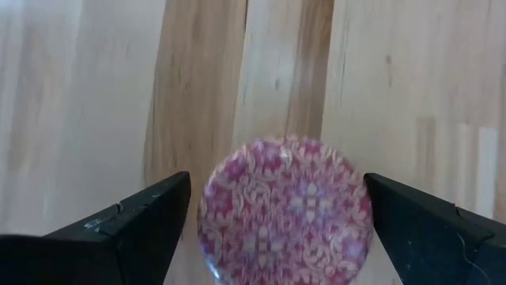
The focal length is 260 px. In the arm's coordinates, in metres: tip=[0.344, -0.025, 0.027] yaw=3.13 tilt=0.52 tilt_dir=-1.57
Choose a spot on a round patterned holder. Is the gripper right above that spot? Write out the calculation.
Round patterned holder: at (285, 210)
Spot straight below the gripper: (278, 189)
Offset right in the image ~ 0.001 m
Offset up in the image ~ -0.008 m
Image right, in the arm's axes = (cos(yaw), sin(yaw)) = (cos(3.13), sin(3.13)) = (-1.000, 0.012)
Image up, in the arm's axes = (-sin(yaw), cos(yaw)) = (-0.012, -1.000)
Move = offset right * image right + offset up * image up = 0.001 * (-1.000, 0.012) + (-0.008) * (-0.012, -1.000) = (-0.001, 0.008) m
Target = tip + move = (0.344, -0.025) + (-0.001, 0.008) = (0.343, -0.017) m
Distance to move = sqrt((-0.001)**2 + 0.008**2) = 0.008 m
Lined up (within 0.02 m)? 0.008 < 0.02, so yes
